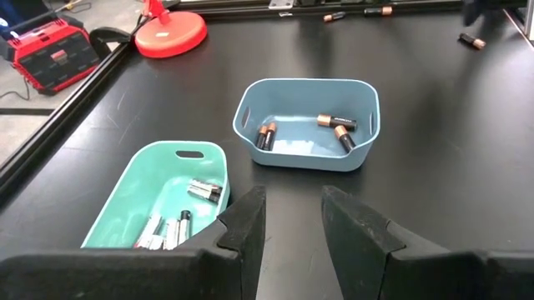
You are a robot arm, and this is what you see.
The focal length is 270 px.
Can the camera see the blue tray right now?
yes
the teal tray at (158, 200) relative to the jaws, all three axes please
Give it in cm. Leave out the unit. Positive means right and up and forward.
[-13.9, -10.4, +17.9]
